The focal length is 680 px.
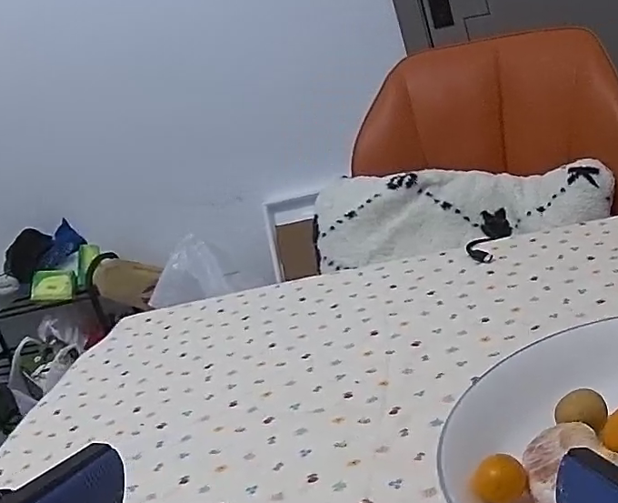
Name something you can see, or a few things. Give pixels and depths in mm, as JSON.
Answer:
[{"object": "pale longan-like fruit", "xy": [582, 408], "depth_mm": 312}, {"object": "kumquat", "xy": [500, 477], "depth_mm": 277}]

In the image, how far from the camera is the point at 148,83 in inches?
73.50

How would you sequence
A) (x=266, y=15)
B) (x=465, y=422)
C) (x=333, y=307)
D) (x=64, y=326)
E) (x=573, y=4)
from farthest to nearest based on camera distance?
(x=64, y=326), (x=266, y=15), (x=573, y=4), (x=333, y=307), (x=465, y=422)

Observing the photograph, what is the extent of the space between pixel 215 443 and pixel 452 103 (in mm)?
776

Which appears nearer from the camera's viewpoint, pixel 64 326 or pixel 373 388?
pixel 373 388

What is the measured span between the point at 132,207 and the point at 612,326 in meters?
1.80

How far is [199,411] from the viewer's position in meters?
0.48

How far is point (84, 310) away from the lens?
194.7 centimetres

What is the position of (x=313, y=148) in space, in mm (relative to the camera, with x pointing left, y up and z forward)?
(-10, 282, 1855)

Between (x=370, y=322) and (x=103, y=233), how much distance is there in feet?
5.45

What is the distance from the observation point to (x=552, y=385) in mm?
348

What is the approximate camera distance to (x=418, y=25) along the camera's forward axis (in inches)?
66.14

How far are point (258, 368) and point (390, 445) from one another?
16.5 centimetres

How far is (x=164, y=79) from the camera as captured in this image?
1856 mm

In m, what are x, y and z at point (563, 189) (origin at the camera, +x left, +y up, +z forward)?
(-0.343, 0.086, 0.874)

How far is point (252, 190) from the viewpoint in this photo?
1926 millimetres

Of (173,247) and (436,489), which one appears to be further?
(173,247)

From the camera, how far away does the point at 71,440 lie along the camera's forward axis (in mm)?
491
